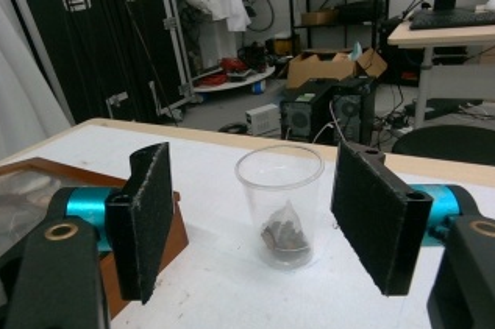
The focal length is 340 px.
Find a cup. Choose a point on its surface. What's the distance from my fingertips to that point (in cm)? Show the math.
Where the fingertips would meet: at (253, 206), depth ≈ 11.2 cm
Cup: at (280, 169), depth ≈ 29.5 cm
Forward = object depth - fingertip depth = 29.5 - 11.2 = 18.3 cm
Right of the fingertips ≈ 3.8 cm
Down from the fingertips ≈ -2.2 cm
Distance = sqrt(forward^2 + right^2 + down^2) = sqrt(18.3^2 + 3.8^2 + (-2.2)^2) = 18.8 cm
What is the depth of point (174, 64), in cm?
250.9
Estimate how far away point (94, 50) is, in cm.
128.1
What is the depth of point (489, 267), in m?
0.061
